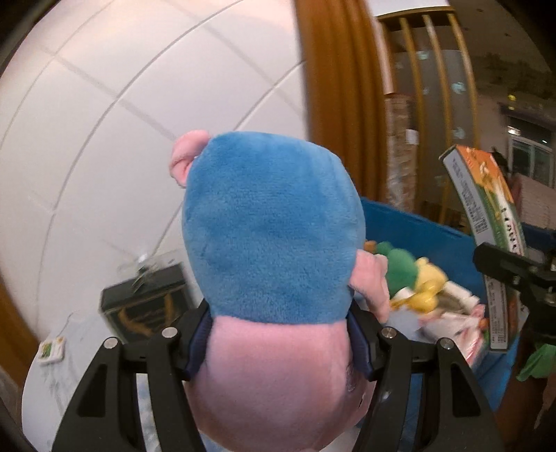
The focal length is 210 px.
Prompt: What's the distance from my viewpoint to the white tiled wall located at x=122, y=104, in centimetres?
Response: Around 45.2 centimetres

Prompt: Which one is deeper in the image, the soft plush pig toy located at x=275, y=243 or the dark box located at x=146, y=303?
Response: The dark box

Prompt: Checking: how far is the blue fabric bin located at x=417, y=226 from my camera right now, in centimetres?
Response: Around 49.1 centimetres

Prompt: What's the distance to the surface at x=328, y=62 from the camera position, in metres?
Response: Around 0.683 metres

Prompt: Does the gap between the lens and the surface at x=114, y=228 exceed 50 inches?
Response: Nope

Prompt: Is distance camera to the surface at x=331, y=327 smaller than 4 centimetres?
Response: Nope

